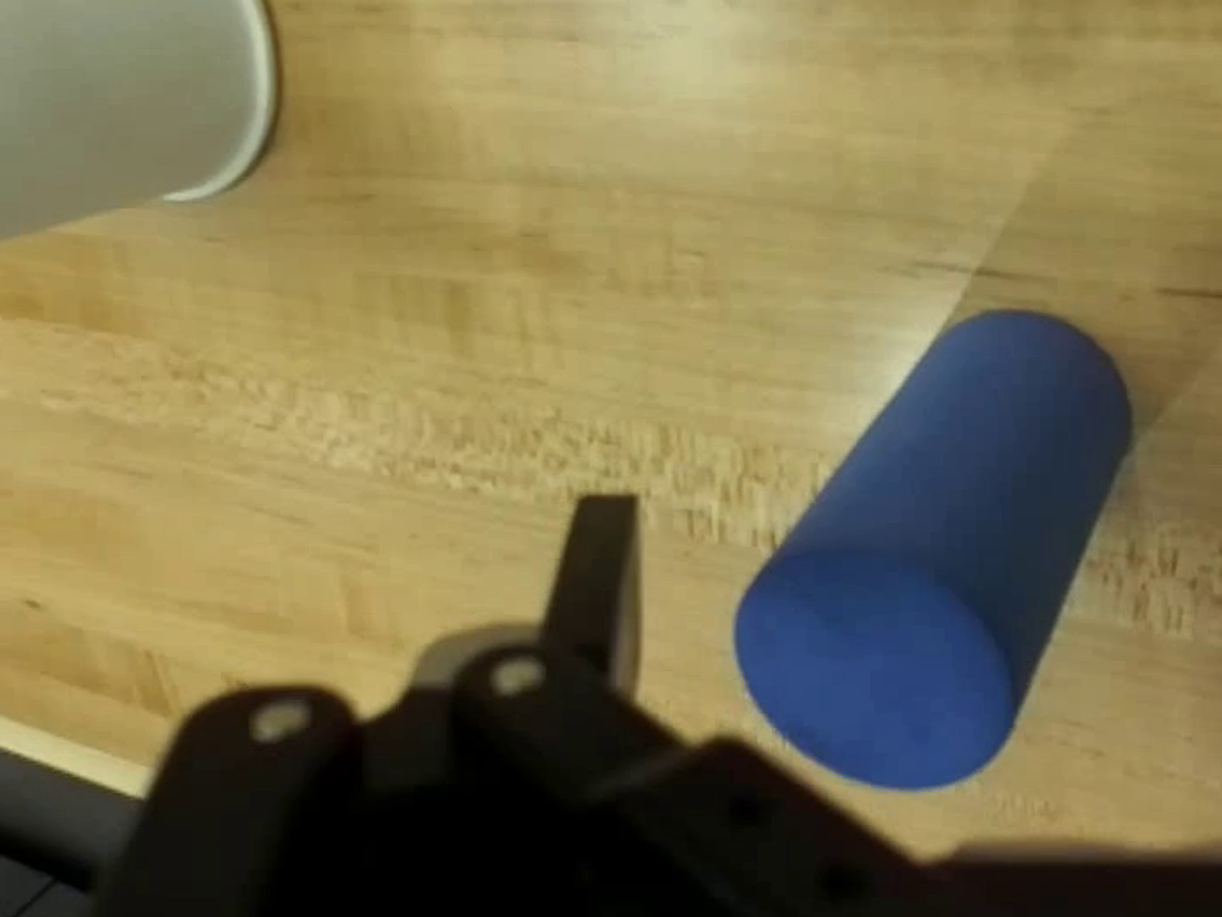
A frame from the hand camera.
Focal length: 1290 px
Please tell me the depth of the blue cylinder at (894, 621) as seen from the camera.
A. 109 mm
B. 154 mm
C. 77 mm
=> B
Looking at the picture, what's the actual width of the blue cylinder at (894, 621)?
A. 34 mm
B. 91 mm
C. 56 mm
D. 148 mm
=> A
